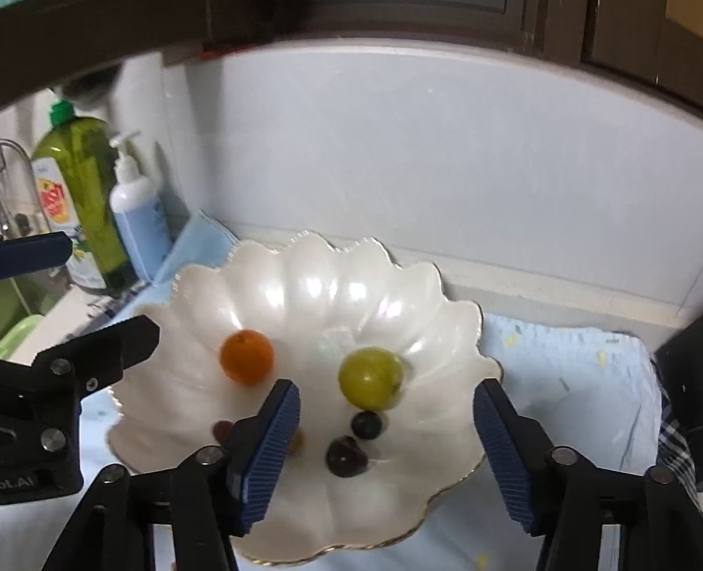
Can you see whether pixel 143,139 or the pale tiled backsplash at 439,167 is farther from the camera?
Answer:
Pixel 143,139
Point to the light blue patterned cloth, then give the depth in inches.
Answer:
567,400, 10 inches
